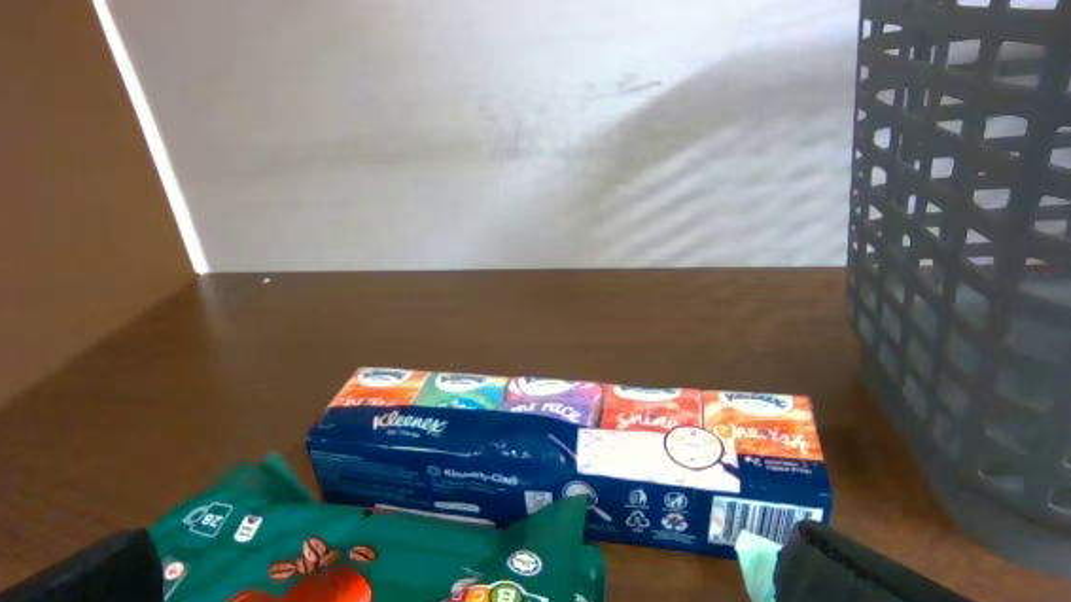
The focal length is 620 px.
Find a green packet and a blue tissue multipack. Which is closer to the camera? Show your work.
Green packet: at (324, 593), depth ≈ 22.8 cm
Blue tissue multipack: at (691, 462), depth ≈ 28.6 cm
Depths: 22.8 < 28.6
Closer to the camera: green packet
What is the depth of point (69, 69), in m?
0.600
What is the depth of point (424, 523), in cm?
26.7
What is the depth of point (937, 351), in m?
0.283
